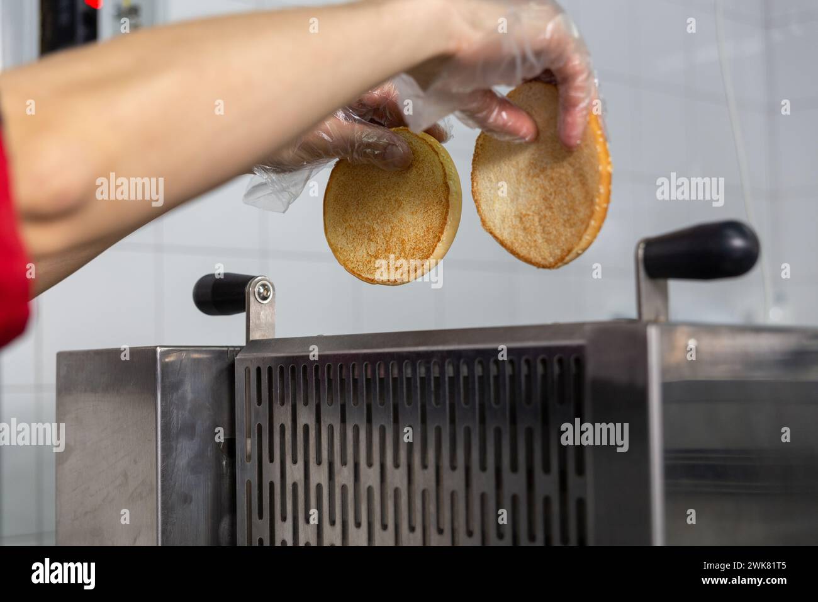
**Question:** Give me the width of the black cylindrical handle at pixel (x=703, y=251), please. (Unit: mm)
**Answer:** Something like 29 mm.

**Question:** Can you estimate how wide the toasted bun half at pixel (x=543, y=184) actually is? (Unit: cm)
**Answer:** Roughly 11.7 cm.

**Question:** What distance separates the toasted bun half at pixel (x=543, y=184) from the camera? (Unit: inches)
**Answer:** I'd say 31.7 in.

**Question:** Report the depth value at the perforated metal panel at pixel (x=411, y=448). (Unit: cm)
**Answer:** About 76.4 cm from the camera.

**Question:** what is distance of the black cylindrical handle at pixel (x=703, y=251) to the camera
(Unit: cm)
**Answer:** It's roughly 67.4 cm from the lens.

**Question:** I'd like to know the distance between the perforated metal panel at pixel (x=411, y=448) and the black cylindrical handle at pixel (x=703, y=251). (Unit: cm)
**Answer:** The distance is about 21.2 cm.

